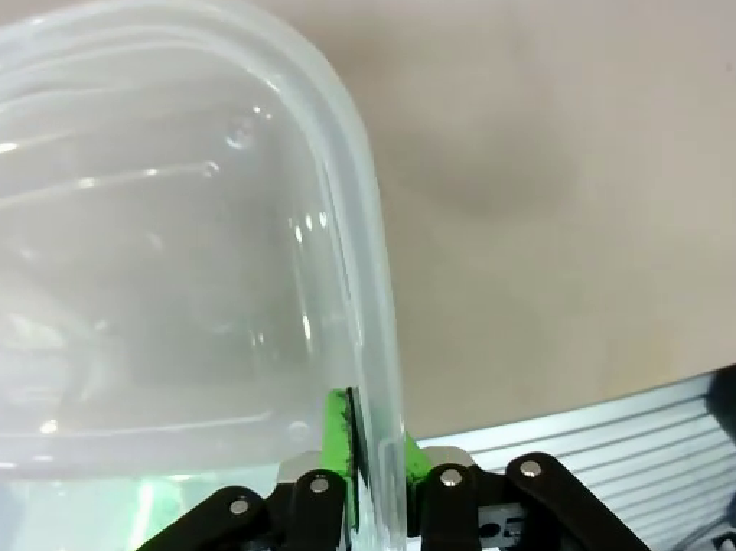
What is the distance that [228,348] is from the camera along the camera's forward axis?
0.192 metres

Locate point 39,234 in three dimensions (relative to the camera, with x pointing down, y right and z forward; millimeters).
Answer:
(-17, -125, 173)

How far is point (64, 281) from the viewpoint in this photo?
181 millimetres

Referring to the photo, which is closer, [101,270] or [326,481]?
[326,481]

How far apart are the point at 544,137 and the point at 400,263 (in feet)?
0.233

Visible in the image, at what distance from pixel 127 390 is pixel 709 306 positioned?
0.876 ft

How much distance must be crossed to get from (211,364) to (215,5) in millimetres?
129

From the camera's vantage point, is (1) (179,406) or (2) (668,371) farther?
(2) (668,371)

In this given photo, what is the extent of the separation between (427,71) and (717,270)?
16.3 cm

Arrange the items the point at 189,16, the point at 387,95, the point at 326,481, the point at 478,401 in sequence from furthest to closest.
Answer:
1. the point at 478,401
2. the point at 387,95
3. the point at 189,16
4. the point at 326,481

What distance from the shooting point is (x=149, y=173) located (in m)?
0.162

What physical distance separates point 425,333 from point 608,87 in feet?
0.395

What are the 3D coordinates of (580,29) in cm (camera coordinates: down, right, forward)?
(-8.6, 7.4, 15.9)

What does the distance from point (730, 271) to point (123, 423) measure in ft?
0.940

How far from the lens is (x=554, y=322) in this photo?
0.701 feet

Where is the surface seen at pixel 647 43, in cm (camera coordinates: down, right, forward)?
(-8.6, 10.3, 16.1)

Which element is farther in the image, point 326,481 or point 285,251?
point 285,251

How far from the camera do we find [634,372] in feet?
0.759

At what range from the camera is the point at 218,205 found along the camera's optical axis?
0.169 metres

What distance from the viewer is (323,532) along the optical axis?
0.292 ft

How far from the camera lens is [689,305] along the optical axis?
8.49 inches

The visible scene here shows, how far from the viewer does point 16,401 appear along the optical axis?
197mm

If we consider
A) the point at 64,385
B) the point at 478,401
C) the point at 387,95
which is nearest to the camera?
the point at 387,95
